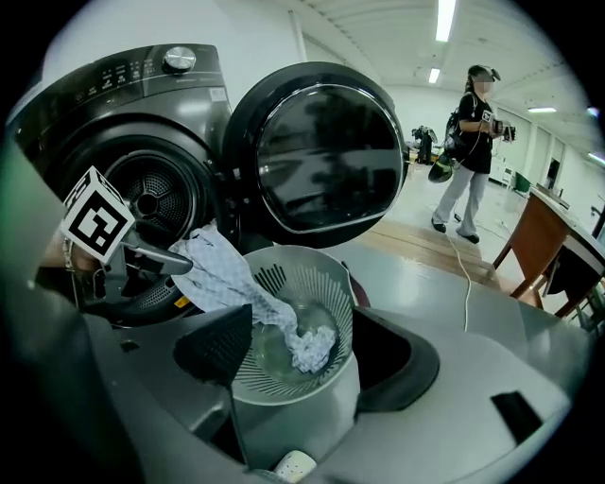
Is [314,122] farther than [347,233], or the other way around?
[347,233]

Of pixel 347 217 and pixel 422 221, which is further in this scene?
pixel 422 221

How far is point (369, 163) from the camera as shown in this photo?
0.289 metres

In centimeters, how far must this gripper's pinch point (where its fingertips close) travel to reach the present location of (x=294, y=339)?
34.7

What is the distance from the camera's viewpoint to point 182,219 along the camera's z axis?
0.592 meters

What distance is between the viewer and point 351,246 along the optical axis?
0.747 metres

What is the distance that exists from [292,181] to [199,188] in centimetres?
58.0

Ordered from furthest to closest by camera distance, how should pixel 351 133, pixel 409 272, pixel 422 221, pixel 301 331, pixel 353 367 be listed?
1. pixel 422 221
2. pixel 409 272
3. pixel 301 331
4. pixel 353 367
5. pixel 351 133

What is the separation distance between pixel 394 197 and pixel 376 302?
38.1cm

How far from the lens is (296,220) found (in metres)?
0.311

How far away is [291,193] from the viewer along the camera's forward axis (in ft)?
0.932

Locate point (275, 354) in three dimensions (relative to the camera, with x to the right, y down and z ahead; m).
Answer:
(-0.092, 0.386, 0.399)

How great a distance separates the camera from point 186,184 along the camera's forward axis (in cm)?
55.0

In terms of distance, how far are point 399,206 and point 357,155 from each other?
173.3 cm

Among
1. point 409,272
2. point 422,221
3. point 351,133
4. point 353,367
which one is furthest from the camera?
point 422,221

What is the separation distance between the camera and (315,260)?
0.358 metres

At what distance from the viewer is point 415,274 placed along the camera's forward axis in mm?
532

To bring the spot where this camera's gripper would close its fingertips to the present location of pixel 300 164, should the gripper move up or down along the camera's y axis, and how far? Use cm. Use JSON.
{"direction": "up", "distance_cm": 20.2}

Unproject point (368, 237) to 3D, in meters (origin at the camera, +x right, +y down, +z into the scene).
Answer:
(0.455, -0.012, 0.941)

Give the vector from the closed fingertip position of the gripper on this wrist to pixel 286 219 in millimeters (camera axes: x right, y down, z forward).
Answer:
(-27, -95, 196)

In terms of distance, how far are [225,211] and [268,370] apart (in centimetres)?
49.2

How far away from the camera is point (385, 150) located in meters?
0.271

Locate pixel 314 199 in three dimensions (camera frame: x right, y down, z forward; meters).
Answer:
(0.025, -0.088, 0.309)

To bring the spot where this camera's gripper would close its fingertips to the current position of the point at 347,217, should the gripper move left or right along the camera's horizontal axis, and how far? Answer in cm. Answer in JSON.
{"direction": "right", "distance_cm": 11.7}

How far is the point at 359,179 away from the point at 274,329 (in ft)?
1.813

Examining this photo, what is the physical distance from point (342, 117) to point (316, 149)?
8.6cm
